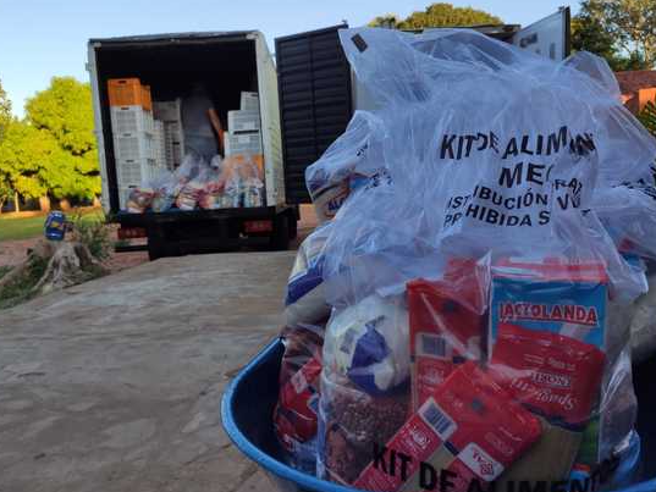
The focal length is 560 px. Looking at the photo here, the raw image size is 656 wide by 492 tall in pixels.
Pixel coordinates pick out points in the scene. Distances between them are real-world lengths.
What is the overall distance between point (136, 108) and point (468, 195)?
22.8 ft

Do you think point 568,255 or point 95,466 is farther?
point 95,466

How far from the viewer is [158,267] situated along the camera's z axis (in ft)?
22.2

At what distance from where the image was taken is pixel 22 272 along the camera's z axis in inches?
258

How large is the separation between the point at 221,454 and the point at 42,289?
487 centimetres

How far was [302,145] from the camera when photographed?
23.0 ft

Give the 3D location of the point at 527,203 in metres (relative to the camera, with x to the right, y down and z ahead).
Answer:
(0.29, -0.06, 0.81)

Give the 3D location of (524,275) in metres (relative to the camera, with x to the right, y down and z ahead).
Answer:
(0.27, 0.04, 0.75)

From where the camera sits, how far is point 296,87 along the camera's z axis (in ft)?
22.7

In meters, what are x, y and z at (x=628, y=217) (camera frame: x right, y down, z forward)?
(0.53, -0.05, 0.98)

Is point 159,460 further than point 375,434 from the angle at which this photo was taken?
Yes

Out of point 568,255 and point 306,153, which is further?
point 306,153

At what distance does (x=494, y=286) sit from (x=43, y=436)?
7.19 ft

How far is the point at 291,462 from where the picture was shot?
1090 millimetres

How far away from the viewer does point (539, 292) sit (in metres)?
0.73

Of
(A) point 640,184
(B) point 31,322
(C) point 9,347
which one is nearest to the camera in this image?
(A) point 640,184

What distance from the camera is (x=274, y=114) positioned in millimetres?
8034

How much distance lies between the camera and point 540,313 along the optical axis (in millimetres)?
727

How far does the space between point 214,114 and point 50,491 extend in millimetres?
7404

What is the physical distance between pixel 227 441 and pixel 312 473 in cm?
122

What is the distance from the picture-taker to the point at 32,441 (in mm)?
2238

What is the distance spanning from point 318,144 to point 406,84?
5.97m

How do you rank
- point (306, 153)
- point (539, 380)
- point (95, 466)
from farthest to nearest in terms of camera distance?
point (306, 153), point (95, 466), point (539, 380)
